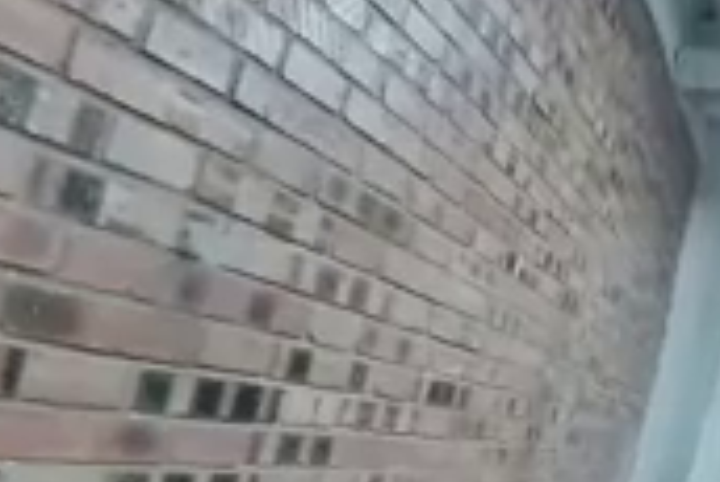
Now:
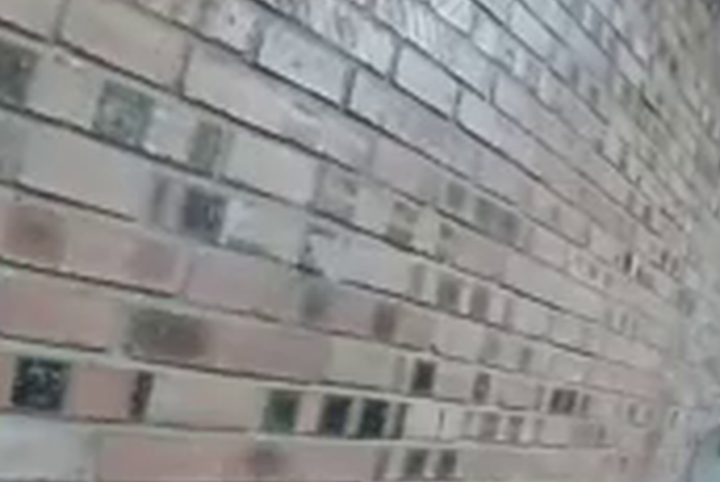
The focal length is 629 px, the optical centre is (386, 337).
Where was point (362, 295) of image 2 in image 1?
[240, 282]
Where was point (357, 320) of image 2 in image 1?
[234, 306]
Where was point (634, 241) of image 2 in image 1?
[518, 242]
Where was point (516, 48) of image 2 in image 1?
[409, 49]
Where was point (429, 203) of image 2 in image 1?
[310, 195]
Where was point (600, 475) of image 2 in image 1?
[478, 466]
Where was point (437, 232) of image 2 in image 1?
[318, 224]
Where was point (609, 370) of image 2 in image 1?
[488, 366]
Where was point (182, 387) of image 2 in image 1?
[54, 365]
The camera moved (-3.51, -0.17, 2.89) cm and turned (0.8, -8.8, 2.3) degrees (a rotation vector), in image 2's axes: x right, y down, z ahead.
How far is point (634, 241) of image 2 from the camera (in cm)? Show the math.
Same point in image 1: (518, 242)
Lens distortion: too large to triangulate
Depth ~ 125.3 cm
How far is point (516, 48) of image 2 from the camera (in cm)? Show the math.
Same point in image 1: (409, 49)
Lens distortion: too large to triangulate
Depth ~ 87.3 cm
